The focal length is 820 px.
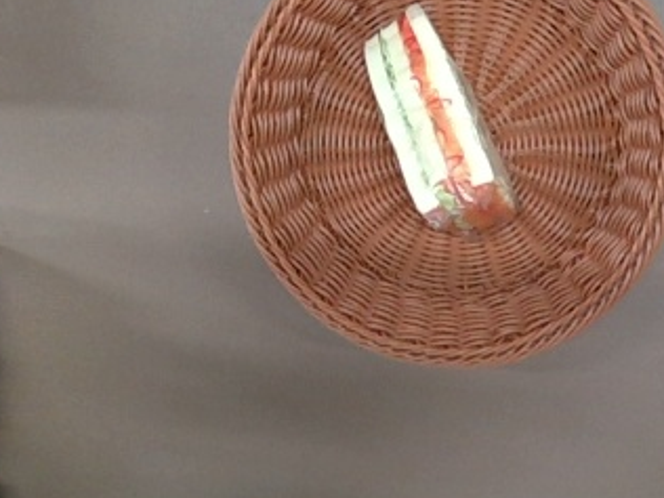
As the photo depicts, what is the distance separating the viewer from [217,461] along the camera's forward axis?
0.666 meters

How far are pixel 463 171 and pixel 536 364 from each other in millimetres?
211

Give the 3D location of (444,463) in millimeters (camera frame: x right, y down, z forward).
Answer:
(89, 170, 630)

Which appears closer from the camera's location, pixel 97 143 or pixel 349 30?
pixel 349 30

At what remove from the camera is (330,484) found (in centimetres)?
65.2

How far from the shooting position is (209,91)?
23.74 inches

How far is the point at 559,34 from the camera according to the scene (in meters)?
0.533

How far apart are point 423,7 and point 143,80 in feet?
0.675

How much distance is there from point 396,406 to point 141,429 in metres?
0.207

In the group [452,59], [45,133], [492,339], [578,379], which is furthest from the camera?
[45,133]

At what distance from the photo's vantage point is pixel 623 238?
52.5cm

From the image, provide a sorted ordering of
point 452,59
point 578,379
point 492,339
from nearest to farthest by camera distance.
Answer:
point 452,59
point 492,339
point 578,379

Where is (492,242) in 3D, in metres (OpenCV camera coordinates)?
(0.115, -0.004, 0.571)

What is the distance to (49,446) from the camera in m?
0.691

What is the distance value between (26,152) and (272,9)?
0.757ft

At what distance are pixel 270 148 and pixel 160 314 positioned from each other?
16.9 cm

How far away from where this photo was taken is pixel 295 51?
0.551 meters

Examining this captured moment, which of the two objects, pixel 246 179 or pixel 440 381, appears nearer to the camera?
pixel 246 179

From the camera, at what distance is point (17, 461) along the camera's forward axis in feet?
2.295

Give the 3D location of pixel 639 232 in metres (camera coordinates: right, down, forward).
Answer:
(0.200, -0.011, 0.512)

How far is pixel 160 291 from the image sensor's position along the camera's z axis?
0.643m

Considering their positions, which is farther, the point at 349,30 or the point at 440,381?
the point at 440,381

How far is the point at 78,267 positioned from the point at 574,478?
1.365 feet
